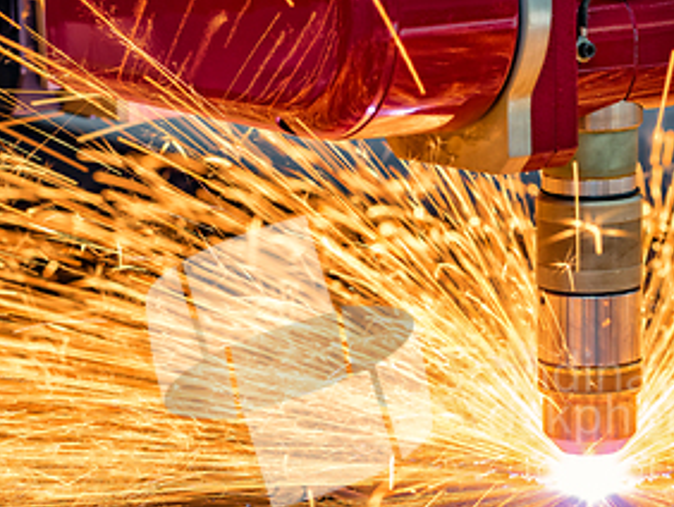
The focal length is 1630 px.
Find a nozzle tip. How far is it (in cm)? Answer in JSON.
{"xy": [589, 422], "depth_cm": 90.8}
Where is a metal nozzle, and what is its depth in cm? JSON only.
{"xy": [591, 288], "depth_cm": 86.7}
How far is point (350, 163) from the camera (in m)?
1.36
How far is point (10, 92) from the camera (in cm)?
114.5
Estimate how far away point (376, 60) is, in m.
0.70
